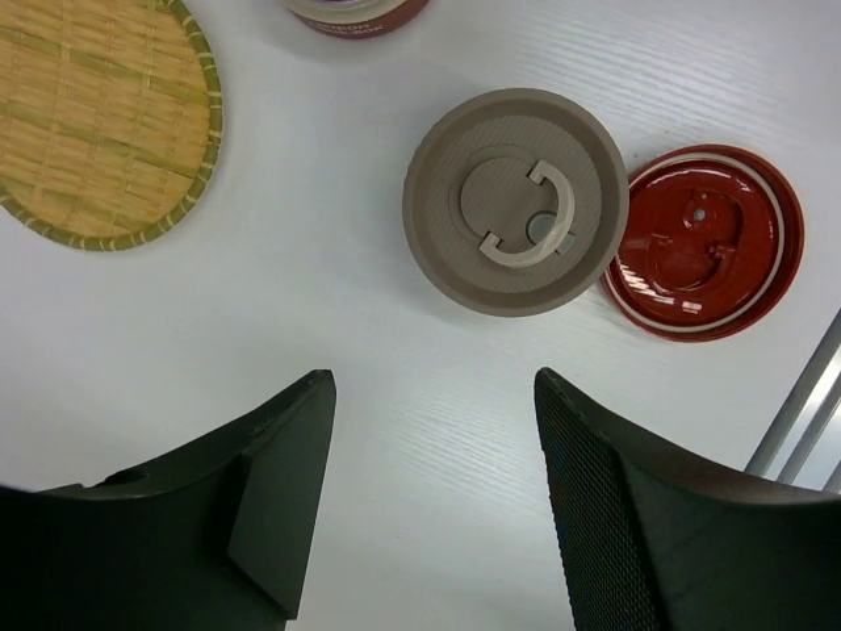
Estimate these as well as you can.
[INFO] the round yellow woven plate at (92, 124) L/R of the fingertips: left
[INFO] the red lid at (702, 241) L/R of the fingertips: right
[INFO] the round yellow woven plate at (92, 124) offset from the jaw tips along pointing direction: 22.3 centimetres
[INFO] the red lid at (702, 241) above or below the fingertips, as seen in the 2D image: above
